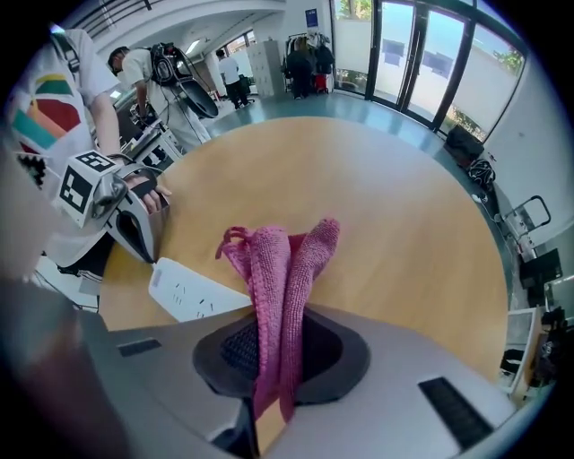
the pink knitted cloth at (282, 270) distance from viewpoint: 9.0 centimetres.
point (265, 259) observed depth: 9.0 centimetres.
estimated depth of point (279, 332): 7.9 centimetres.
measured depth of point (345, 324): 6.4 centimetres.
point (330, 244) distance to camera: 10.2 centimetres.
